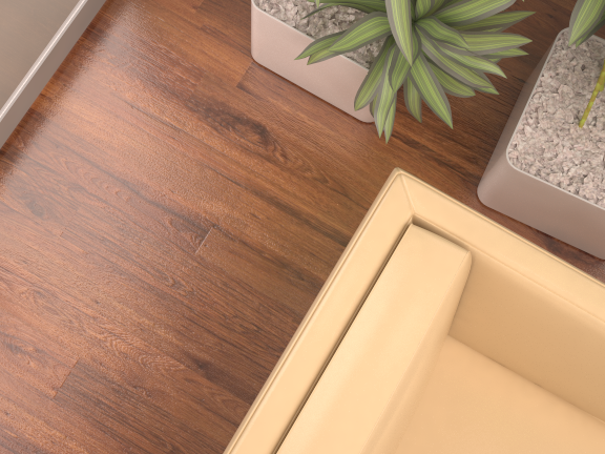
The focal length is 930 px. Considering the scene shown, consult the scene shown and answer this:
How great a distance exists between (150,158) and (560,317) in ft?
4.20

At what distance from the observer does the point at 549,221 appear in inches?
97.9

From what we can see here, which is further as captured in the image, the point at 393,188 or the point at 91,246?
the point at 91,246

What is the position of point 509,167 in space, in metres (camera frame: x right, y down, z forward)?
(0.51, -0.15, 2.31)

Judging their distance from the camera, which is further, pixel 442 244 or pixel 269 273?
pixel 269 273

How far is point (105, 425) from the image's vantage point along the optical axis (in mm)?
2374

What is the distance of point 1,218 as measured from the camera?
2510 millimetres

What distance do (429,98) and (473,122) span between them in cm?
57

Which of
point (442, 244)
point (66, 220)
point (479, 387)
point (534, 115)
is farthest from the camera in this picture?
point (66, 220)

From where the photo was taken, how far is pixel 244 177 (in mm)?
2579

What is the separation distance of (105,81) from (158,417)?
3.15 ft

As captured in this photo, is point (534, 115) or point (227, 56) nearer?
point (534, 115)

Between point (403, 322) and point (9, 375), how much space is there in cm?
123

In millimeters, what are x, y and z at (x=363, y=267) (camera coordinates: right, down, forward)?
(112, 75, 1703)

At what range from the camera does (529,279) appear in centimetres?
172

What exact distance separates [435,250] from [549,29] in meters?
1.32

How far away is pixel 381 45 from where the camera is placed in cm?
239

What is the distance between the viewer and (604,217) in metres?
2.32

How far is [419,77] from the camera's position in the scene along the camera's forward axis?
2.14m

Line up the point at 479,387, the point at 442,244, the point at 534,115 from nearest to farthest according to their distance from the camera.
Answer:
the point at 442,244
the point at 479,387
the point at 534,115

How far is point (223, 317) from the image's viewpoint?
2.47 m

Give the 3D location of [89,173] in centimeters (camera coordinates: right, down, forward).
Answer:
(-59, -15, 256)

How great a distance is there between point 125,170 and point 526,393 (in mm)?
1229
